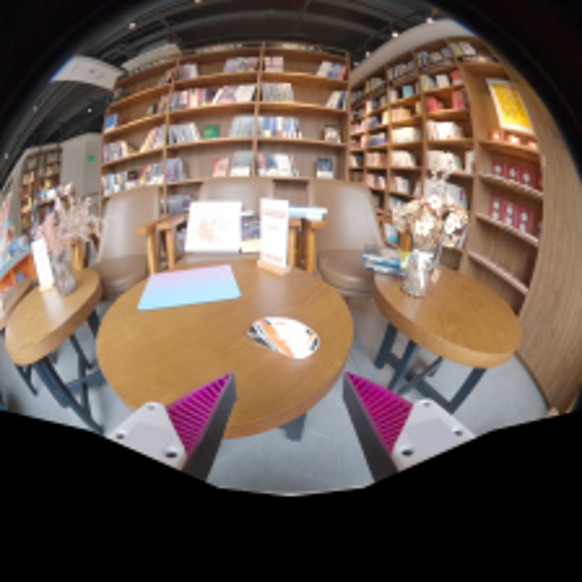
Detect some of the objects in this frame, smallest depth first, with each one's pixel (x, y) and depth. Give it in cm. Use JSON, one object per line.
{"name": "glass vase", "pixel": [424, 258], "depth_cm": 52.5}
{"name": "white sign stand", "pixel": [274, 214], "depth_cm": 61.3}
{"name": "book", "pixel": [294, 211], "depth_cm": 92.8}
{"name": "brown leather chair", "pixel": [120, 263], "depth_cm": 95.1}
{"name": "book", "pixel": [250, 224], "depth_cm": 113.0}
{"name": "brown leather chair", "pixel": [248, 190], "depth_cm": 116.7}
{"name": "brown leather chair", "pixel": [352, 222], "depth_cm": 126.6}
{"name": "book", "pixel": [211, 131], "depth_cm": 170.5}
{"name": "book", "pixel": [242, 159], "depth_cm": 176.4}
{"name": "book", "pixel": [331, 133], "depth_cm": 176.5}
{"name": "book", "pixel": [219, 164], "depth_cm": 192.4}
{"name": "book", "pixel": [323, 164], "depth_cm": 195.2}

